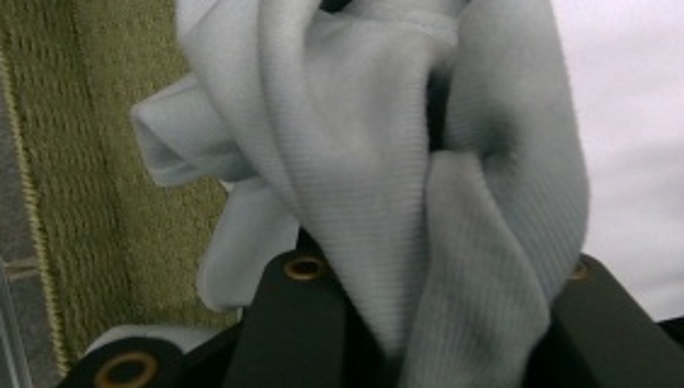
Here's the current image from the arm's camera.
the depth at the spot at pixel 430,280 (millimeters)? Just the number. 71
Tell me the distance between the basket at 83,83 and the cloth at 408,107. Measure in millimeters. Just the number. 415
I want to know how far the spot at pixel 103,69 is from the spot at pixel 430,280. Measure in millimeters. Just the number. 430
Give me the range from the camera to the basket at 83,83. Measure in millimeters. Just the number. 419
